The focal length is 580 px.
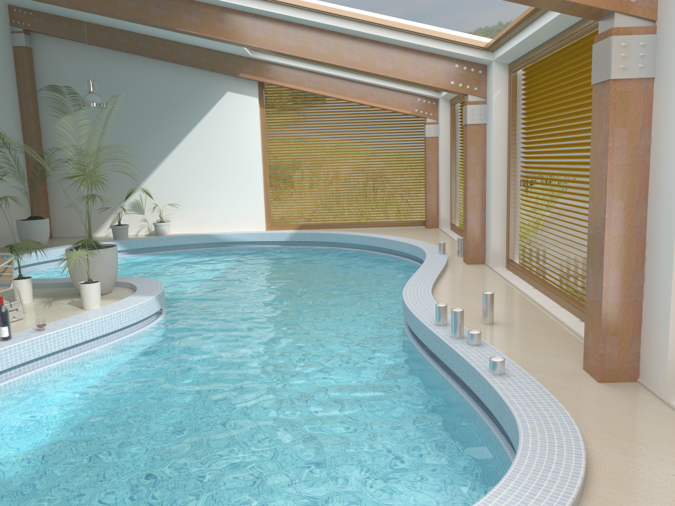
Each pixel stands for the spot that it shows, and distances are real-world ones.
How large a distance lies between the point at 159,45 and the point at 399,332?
407 inches

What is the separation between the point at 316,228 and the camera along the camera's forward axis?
14.8 meters

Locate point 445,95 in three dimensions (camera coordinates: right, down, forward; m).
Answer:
(2.39, -3.47, 12.86)

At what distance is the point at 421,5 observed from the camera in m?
19.4

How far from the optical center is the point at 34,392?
523 cm

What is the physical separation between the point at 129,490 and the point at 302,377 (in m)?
2.06

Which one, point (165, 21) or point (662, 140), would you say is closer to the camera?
point (662, 140)

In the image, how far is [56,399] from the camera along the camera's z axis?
505 centimetres

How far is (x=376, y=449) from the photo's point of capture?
13.1 feet

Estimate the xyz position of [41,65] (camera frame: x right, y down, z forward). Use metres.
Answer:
(-7.18, -4.54, 14.16)

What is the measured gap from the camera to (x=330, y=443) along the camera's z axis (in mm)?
4099

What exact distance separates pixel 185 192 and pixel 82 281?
279 inches

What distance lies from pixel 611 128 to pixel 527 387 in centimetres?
191

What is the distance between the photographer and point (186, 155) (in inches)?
568

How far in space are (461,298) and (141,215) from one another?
1003 cm

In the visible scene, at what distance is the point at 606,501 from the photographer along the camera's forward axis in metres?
2.88

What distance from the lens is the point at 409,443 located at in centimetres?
407

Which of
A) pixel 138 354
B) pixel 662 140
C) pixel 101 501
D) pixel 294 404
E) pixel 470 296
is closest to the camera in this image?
pixel 101 501

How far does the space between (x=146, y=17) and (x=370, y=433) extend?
7.40 meters

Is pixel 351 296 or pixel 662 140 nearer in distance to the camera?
pixel 662 140

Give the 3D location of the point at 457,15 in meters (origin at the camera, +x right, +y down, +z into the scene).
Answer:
(3.83, -7.56, 18.60)

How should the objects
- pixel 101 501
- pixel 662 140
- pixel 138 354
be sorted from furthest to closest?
pixel 138 354
pixel 662 140
pixel 101 501

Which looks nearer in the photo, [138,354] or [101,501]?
[101,501]
